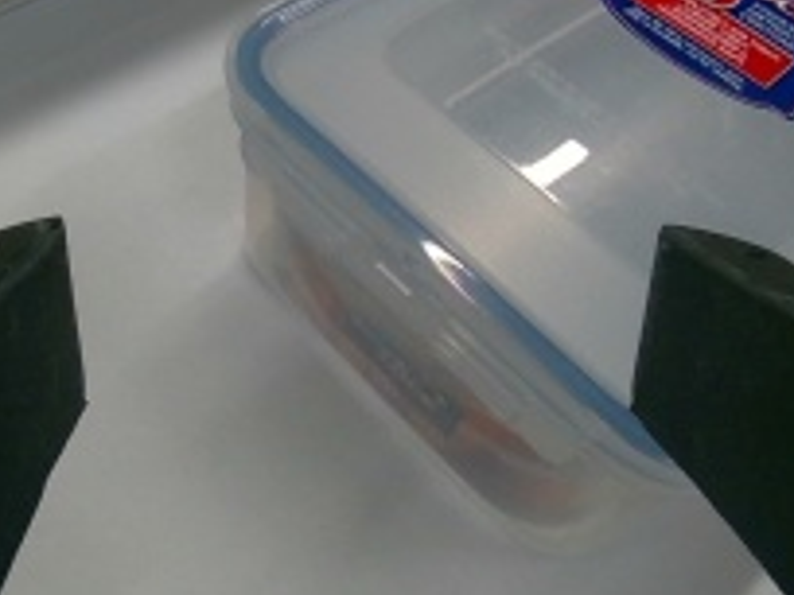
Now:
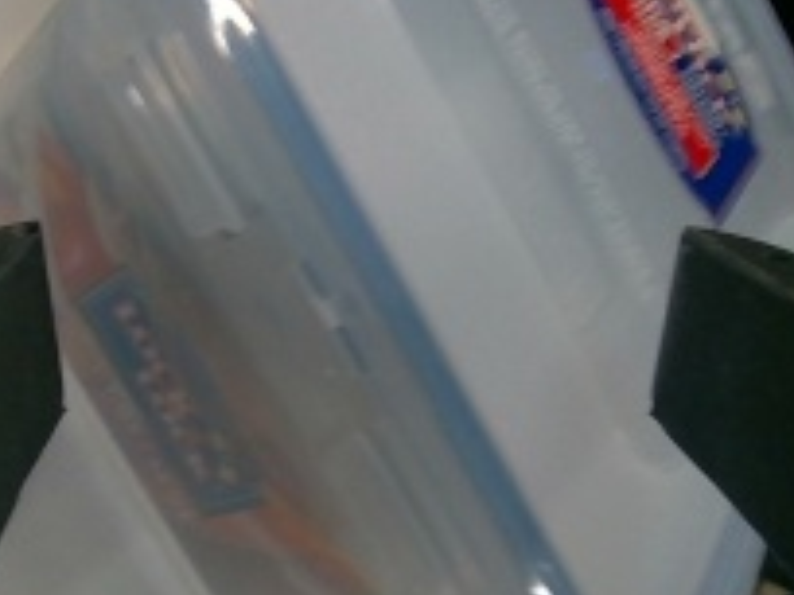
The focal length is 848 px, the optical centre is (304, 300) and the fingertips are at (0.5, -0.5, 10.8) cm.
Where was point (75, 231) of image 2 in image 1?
[321, 285]
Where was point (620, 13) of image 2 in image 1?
[653, 1]
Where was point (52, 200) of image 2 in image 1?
[305, 271]
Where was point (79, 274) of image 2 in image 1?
[332, 307]
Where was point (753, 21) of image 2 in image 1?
out of view
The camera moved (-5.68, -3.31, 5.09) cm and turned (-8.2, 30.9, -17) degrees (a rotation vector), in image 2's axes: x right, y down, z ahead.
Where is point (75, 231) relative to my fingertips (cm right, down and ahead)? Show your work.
In image 1: (321, 285)
Lens distortion: small
With the camera's turn undone = (321, 285) rotated by (8.2, -30.9, 17) degrees = (-152, 80)
Disparity in x = -152 - 75 = -227 px
Pixels from centre = -152 - 304 = -456 px
Depth = (focal length * move right - pixels from centre * move ahead) / disparity = (848 * (-5.68) - (-456) * 5.09) / (-227) = (-4816.64 - (-2321.04)) / (-227) = -2495.6 / (-227) = 11.0 cm
Right of the camera = (x - centre x) * depth / focal length = (75 - 304) * 11.0 / 848 = -3.0 cm
Down from the camera = (y - centre y) * depth / focal length = (231 - 300) * 11.0 / 848 = -0.9 cm
Offset = (right, down, depth) - fingertips = (-3.0, -0.9, 11.0) - (0.5, -0.5, 10.8) = (-3.5, -0.4, 0.2) cm
Between the fingers? maybe
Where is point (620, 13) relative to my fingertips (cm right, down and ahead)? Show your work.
In image 1: (653, 1)
Lens distortion: small
With the camera's turn undone = (653, 1) rotated by (8.2, -30.9, 17) degrees = (274, -62)
Disparity in x = 274 - 620 = -346 px
Pixels from centre = 274 - 304 = -30 px
Depth = (focal length * move right - pixels from centre * move ahead) / disparity = (848 * (-5.68) - (-30) * 5.09) / (-346) = (-4816.64 - (-152.7)) / (-346) = -4663.94 / (-346) = 13.5 cm
Right of the camera = (x - centre x) * depth / focal length = (620 - 304) * 13.5 / 848 = 5.0 cm
Down from the camera = (y - centre y) * depth / focal length = (13 - 300) * 13.5 / 848 = -4.6 cm
Offset = (right, down, depth) - fingertips = (5.0, -4.6, 13.5) - (0.5, -0.5, 10.8) = (4.5, -4.1, 2.7) cm
Between the fingers? no
